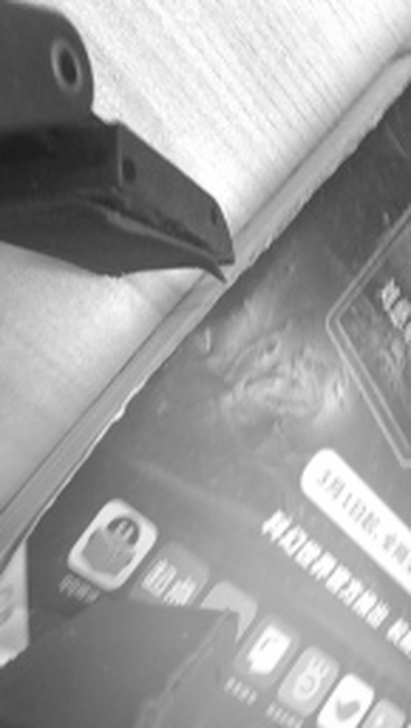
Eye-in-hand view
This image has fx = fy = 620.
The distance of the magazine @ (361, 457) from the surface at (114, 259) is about 6.3 centimetres.
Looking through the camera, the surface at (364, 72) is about 12.9 centimetres away.
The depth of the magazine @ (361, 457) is 11.9 centimetres.
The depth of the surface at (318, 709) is 12.9 centimetres.
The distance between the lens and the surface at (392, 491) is 12.7 centimetres.
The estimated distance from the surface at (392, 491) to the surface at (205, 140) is 8.0 centimetres.
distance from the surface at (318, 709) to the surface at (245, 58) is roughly 13.4 centimetres
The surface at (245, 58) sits 11.7 centimetres from the camera.
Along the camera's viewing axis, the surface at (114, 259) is 8.7 centimetres out.
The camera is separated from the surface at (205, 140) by 11.6 centimetres.
